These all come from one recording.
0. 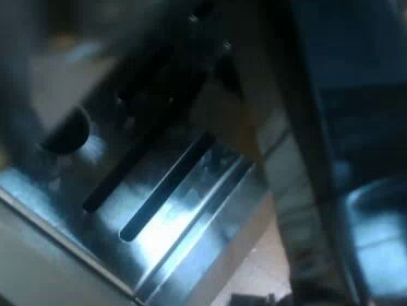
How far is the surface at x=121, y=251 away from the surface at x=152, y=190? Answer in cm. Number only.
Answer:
2.3
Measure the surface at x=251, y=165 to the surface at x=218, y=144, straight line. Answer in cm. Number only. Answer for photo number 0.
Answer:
1.4
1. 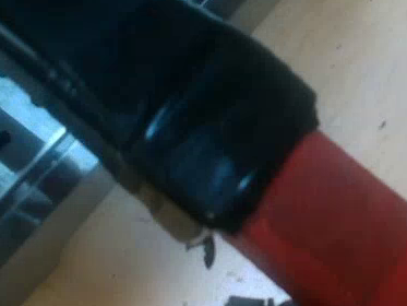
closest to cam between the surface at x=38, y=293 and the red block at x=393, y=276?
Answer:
red block at x=393, y=276
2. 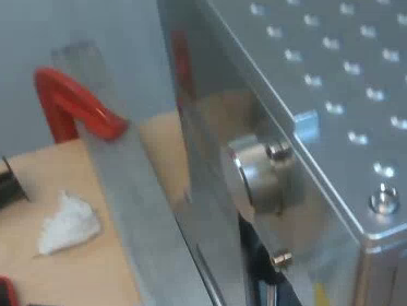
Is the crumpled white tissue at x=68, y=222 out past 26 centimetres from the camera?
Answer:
Yes
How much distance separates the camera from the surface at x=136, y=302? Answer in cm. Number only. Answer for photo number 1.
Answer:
27.8
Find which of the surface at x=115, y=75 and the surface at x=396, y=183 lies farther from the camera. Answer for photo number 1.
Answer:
surface at x=396, y=183
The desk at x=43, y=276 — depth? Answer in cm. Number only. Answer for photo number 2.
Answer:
61.4
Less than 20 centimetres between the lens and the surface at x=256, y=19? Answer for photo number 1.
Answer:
No
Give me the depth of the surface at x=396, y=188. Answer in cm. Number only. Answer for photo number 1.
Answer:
30.4
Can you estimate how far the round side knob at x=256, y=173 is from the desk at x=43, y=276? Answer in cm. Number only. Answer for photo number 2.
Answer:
38.5
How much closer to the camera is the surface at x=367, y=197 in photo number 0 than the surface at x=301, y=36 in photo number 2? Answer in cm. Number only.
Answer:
21.2
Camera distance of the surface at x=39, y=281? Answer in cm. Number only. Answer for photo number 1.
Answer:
27.2
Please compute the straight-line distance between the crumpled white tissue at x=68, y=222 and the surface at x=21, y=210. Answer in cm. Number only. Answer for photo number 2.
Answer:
7.7
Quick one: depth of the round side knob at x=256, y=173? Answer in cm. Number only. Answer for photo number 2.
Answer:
28.4
